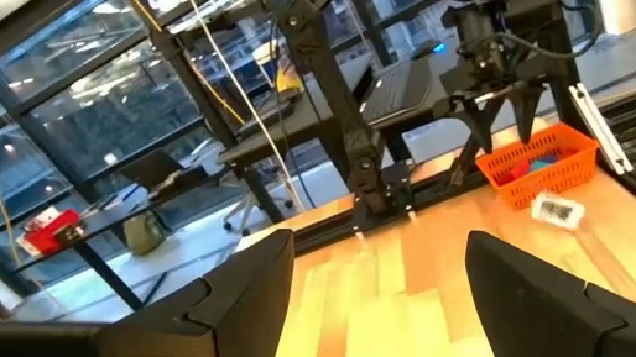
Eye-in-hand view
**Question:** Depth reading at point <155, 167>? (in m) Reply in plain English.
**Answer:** Close to 2.43 m.

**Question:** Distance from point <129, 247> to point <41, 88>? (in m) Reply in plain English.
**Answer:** roughly 1.66 m

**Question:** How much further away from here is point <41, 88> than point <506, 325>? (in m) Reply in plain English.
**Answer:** 3.44 m more distance.

